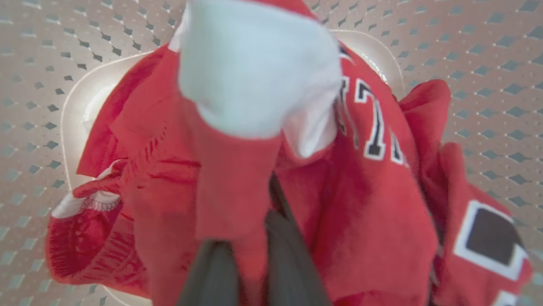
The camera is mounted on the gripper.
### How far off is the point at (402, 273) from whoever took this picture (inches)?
Close to 3.3 inches.

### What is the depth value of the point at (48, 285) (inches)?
It's about 5.5 inches away.

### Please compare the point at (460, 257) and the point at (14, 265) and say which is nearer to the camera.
The point at (460, 257).

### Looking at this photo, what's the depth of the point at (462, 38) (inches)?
Looks like 6.4 inches.

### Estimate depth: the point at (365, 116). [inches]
It's roughly 3.4 inches from the lens.

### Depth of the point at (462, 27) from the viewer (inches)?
Roughly 6.2 inches.

